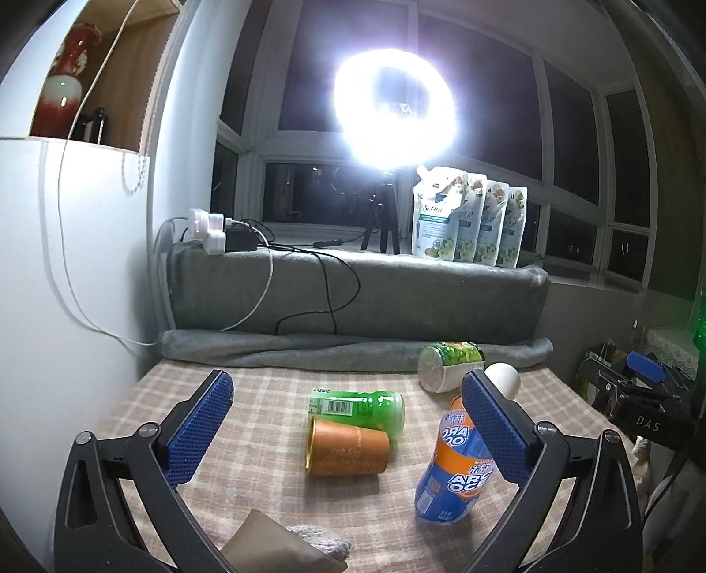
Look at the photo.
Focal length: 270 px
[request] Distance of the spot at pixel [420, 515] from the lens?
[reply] Its depth is about 0.191 m.
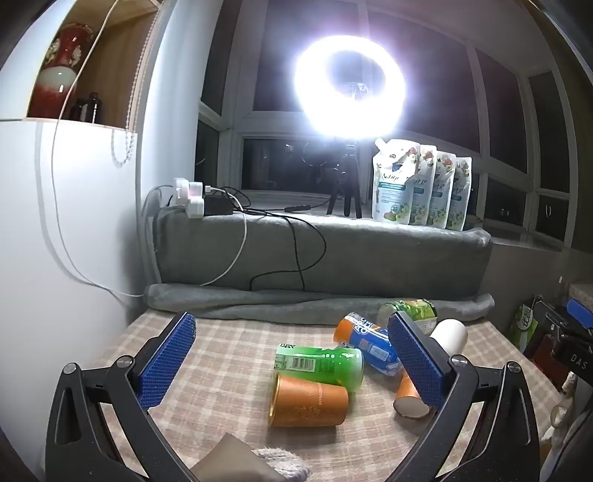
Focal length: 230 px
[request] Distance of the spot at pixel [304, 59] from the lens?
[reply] Its depth is about 0.380 m.
